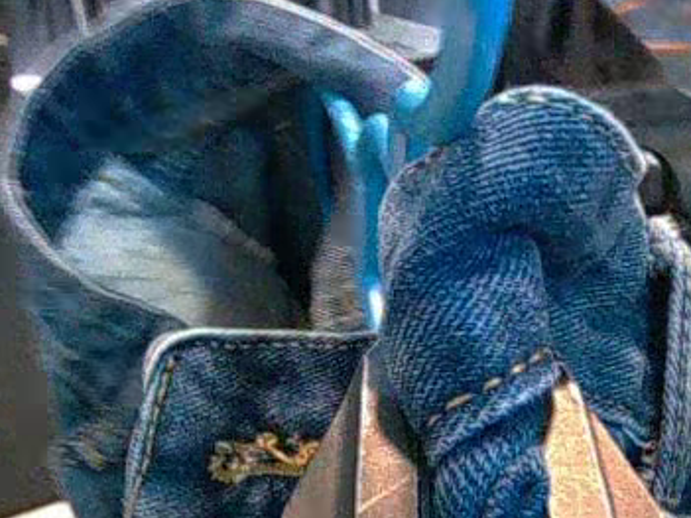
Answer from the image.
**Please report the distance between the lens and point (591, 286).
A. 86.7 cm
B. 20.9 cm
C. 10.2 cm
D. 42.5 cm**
C

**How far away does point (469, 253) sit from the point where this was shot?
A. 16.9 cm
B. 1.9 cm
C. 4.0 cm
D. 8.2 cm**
D

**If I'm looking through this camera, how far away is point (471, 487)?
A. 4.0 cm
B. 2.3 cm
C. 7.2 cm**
C

